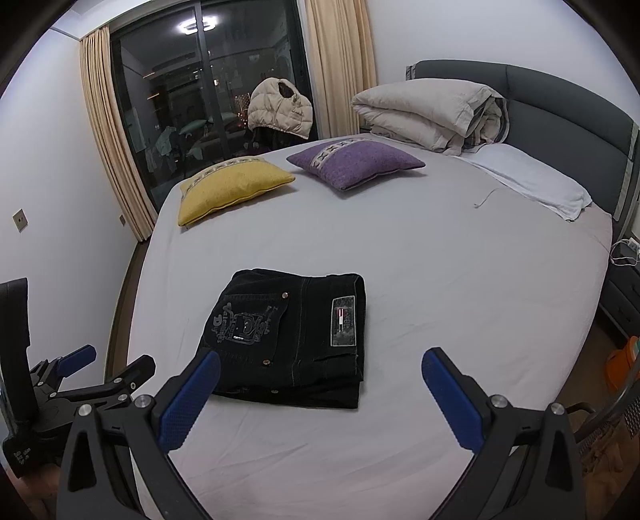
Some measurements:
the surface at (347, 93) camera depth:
1978 millimeters
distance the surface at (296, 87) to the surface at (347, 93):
563 millimeters
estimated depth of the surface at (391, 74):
1780 millimeters
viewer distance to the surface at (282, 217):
702 millimeters
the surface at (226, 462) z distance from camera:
243 millimeters
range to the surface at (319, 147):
904 millimeters
